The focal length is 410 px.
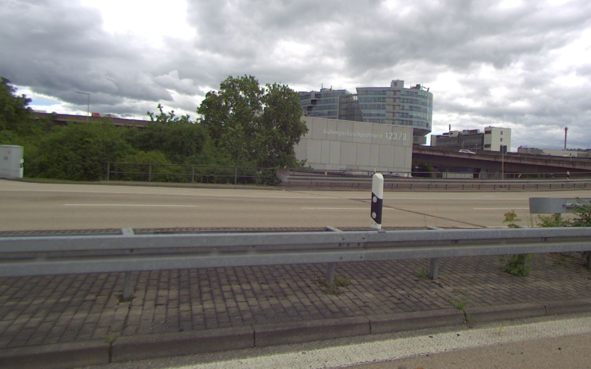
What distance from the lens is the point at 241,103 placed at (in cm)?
5493

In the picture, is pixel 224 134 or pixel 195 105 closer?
pixel 224 134

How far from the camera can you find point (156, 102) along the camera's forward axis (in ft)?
98.9

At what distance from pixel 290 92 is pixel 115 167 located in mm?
32926

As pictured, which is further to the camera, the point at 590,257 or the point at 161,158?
the point at 161,158

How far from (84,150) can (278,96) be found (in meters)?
31.9

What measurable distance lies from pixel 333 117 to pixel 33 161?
58.7 metres

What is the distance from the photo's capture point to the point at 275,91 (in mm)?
53264

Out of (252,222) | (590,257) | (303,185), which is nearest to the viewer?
(590,257)

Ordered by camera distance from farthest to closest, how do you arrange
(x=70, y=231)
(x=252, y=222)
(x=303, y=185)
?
(x=303, y=185), (x=252, y=222), (x=70, y=231)

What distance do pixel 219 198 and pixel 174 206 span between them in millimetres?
2554

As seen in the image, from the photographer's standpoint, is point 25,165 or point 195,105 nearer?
point 25,165

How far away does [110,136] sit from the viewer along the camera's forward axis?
26.1 metres

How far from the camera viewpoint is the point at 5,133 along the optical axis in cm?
3147

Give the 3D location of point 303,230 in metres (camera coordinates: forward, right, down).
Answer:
(7.08, 0.14, 0.74)

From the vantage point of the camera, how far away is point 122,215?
8789 mm

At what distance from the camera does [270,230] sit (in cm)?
700

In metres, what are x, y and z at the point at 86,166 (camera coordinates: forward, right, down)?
(25.16, -12.41, -1.06)

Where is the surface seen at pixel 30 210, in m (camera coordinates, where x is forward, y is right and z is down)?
(8.99, -5.55, 0.52)

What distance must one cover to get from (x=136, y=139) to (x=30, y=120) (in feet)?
49.7

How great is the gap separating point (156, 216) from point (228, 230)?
112 inches

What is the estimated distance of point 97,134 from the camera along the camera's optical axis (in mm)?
25396

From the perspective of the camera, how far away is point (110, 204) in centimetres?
1040
